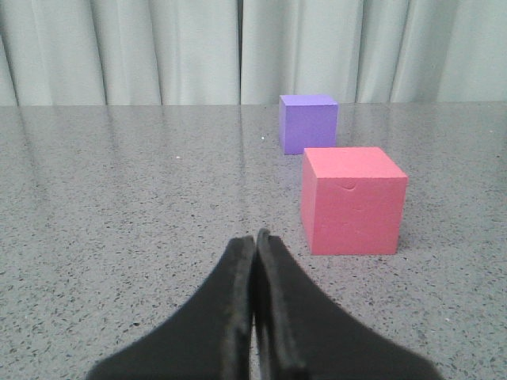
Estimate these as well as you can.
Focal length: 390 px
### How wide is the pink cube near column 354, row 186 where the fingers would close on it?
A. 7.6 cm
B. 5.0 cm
A

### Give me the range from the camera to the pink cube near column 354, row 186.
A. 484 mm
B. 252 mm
B

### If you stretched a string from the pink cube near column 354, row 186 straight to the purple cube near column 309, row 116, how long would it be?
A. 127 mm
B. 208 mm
B

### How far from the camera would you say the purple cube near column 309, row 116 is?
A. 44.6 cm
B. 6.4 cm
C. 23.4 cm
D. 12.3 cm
A

